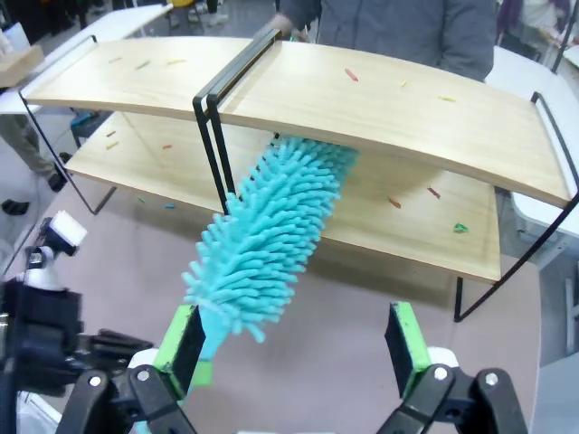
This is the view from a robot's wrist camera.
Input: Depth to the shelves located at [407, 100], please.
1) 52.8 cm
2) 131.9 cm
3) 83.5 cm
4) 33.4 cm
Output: 4) 33.4 cm
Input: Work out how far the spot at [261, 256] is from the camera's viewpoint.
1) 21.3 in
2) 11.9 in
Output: 2) 11.9 in
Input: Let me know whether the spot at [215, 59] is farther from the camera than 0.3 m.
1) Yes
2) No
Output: 1) Yes
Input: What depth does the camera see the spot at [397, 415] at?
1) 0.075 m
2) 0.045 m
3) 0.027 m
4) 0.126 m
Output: 1) 0.075 m
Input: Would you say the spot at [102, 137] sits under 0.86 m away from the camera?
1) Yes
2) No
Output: 1) Yes
